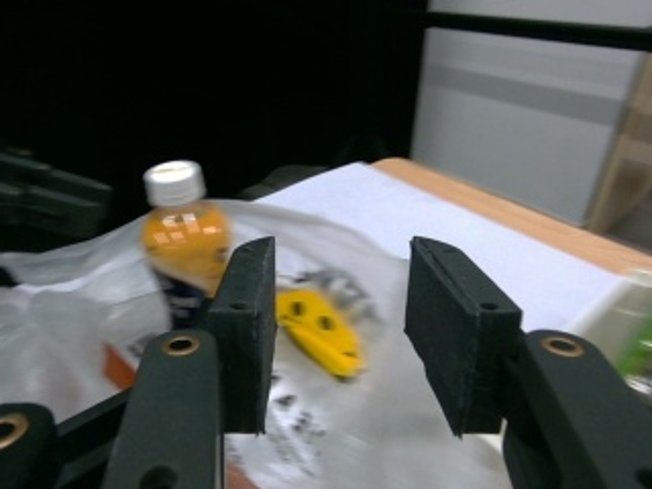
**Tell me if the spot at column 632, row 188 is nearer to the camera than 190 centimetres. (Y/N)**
Y

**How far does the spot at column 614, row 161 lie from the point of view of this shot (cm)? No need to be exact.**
It's 132 centimetres away.

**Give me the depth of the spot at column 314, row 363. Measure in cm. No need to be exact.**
Around 34 centimetres.

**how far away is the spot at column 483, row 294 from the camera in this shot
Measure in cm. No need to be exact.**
Somewhere near 8 centimetres.

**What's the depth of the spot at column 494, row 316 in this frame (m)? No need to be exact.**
That's 0.07 metres.

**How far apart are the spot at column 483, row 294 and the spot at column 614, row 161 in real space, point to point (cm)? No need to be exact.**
~150 centimetres

